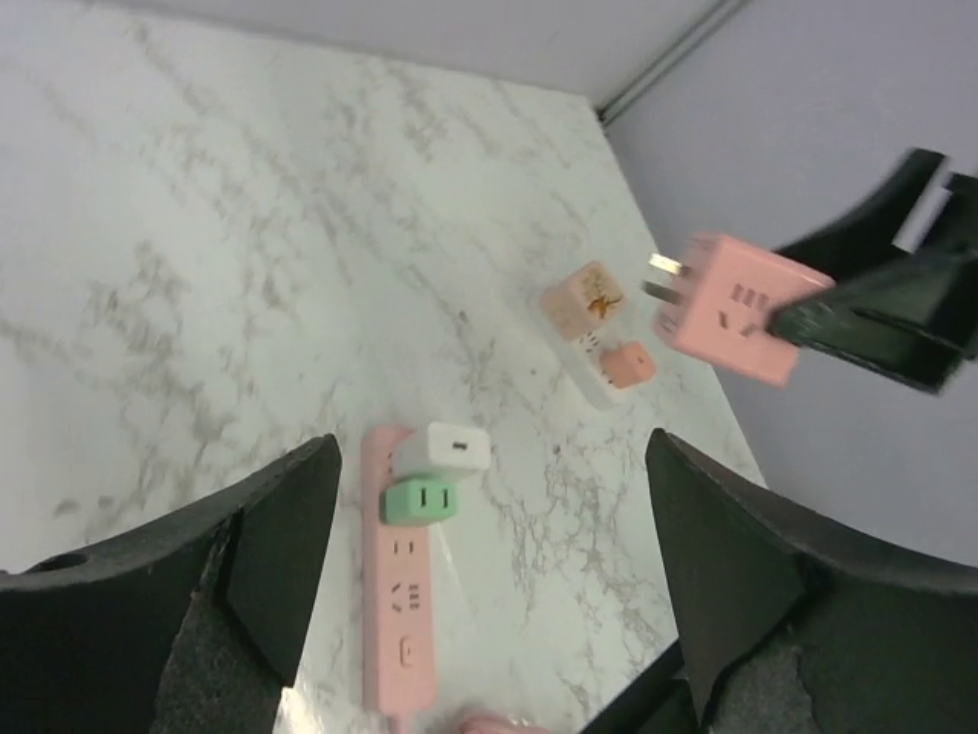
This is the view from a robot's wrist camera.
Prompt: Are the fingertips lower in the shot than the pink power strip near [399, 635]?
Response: No.

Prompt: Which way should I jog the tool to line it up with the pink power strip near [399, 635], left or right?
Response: Left.

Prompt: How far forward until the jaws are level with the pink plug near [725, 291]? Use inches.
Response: Something like 4.9 inches.

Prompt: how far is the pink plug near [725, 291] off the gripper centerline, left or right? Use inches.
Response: About 4.3 inches right.

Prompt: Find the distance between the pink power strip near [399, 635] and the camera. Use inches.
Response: The camera is 16.4 inches from the pink power strip near [399, 635].

